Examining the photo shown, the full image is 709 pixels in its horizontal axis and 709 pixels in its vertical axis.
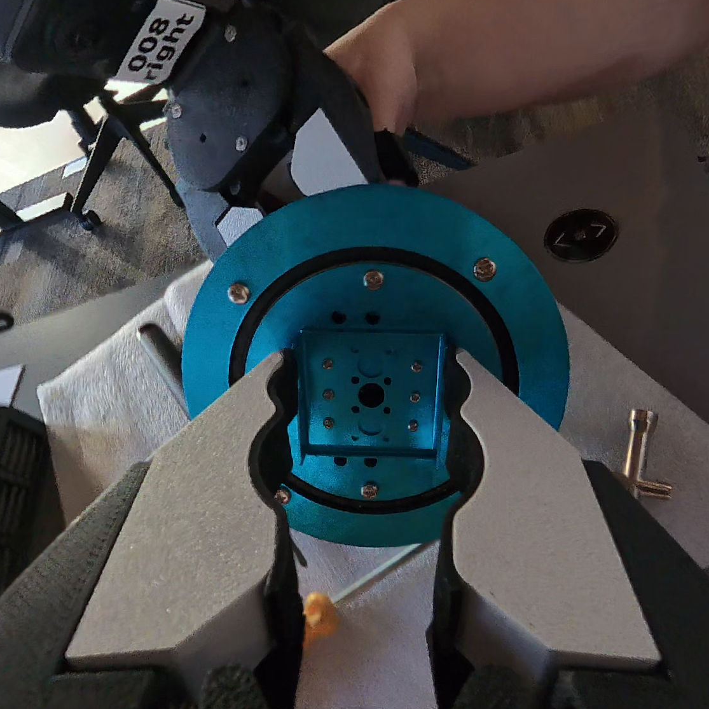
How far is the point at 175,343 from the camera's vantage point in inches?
13.17

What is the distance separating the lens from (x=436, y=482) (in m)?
0.157

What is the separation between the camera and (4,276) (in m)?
1.950

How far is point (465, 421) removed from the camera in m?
0.102

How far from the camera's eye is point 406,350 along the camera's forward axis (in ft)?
0.486

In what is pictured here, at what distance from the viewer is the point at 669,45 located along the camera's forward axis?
1.009ft

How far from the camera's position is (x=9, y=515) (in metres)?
0.293

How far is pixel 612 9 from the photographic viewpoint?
0.954 ft

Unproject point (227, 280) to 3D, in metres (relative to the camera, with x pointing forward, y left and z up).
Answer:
(0.149, 0.036, 0.019)

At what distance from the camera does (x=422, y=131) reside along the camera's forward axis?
1506 millimetres

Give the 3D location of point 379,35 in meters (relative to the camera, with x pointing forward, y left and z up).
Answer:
(0.256, -0.013, 0.146)

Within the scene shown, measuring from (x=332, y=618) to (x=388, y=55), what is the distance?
0.257 meters

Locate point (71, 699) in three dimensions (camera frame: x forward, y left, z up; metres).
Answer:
(0.056, 0.032, -0.040)
